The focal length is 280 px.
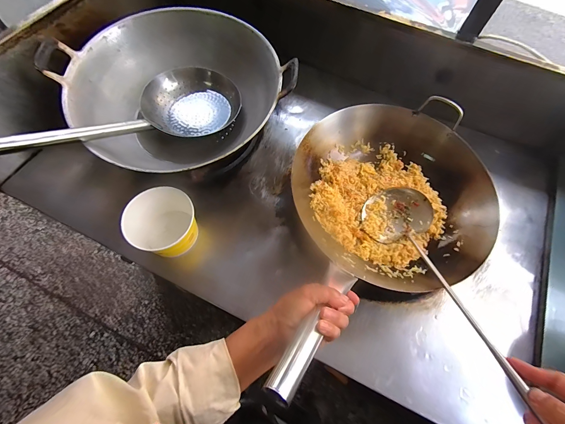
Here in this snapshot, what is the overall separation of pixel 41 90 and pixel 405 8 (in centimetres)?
177.6

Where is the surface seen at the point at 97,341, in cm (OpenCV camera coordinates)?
(-70.1, 49.0, 109.2)

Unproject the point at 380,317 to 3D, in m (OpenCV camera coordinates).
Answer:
(0.177, 0.189, 0.496)

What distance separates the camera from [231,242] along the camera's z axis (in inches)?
21.17

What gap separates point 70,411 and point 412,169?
0.617 m

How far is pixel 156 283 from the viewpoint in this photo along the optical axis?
1.205 meters

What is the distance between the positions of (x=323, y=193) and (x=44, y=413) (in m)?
0.444

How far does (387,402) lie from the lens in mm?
992

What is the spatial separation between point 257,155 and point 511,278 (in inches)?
22.49

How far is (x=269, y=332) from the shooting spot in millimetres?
342

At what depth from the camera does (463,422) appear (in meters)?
0.433

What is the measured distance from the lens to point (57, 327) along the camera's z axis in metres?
1.087

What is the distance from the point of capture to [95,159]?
0.580 m

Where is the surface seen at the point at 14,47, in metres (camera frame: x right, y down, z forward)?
(-0.443, -0.274, 0.472)

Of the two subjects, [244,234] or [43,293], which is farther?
[43,293]

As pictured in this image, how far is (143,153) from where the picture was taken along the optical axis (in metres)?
0.583

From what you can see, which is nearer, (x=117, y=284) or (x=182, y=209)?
(x=182, y=209)

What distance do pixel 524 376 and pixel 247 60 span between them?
67.1 centimetres

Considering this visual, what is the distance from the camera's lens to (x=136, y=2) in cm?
61.3

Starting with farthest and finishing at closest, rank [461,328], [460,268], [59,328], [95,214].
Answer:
[59,328] → [95,214] → [461,328] → [460,268]

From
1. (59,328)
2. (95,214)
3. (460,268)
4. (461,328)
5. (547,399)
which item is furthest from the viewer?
(59,328)

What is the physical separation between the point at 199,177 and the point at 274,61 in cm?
27.9

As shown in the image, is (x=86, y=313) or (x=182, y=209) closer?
(x=182, y=209)
